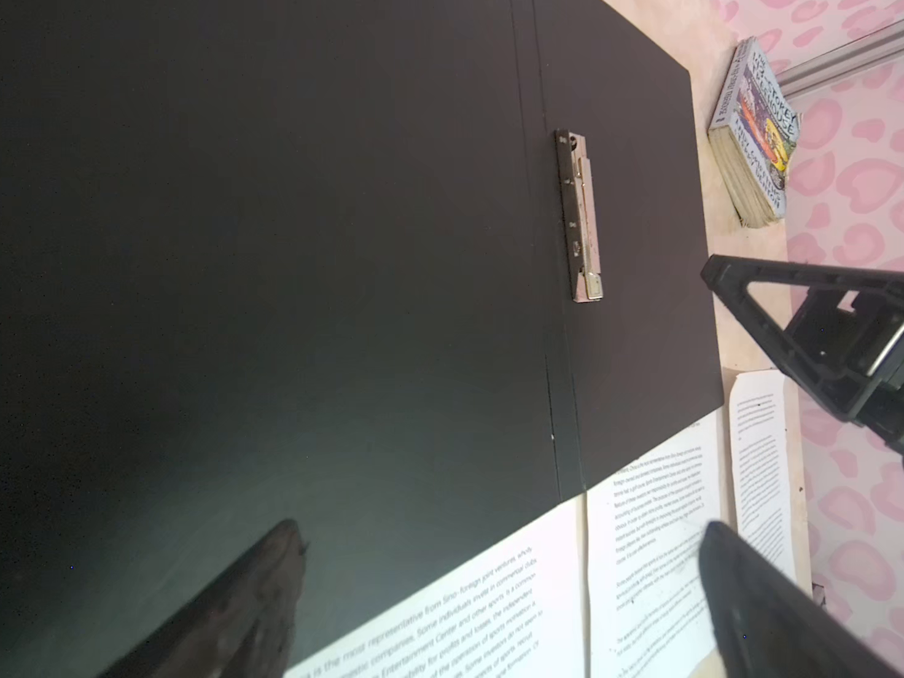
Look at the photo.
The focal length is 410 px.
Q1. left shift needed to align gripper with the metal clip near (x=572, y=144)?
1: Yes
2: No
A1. 2

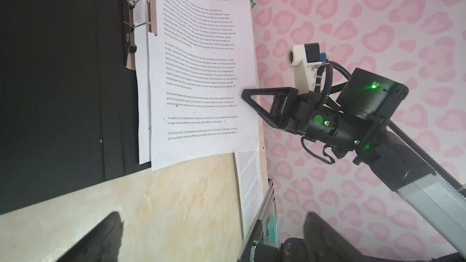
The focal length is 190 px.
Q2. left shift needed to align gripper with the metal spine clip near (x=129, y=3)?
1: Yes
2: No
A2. 1

